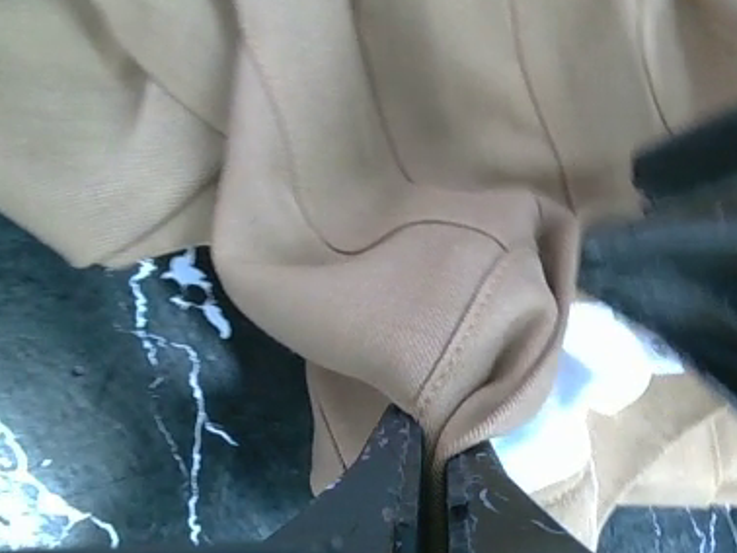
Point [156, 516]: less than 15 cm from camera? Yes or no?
No.
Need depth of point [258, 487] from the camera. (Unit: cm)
22.7 cm.
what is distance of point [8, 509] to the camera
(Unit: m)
0.210 m.
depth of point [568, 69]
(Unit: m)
0.207 m.
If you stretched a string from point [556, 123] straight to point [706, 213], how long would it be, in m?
0.085 m.
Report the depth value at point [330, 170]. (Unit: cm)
18.6 cm.
